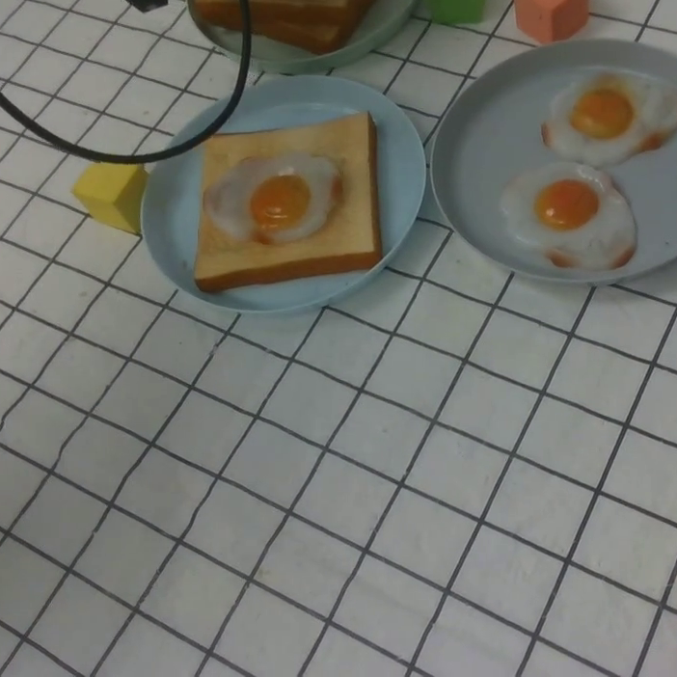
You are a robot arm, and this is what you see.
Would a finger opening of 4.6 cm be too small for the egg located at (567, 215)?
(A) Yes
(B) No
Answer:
(A)
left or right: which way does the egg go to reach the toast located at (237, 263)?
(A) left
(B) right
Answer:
(A)
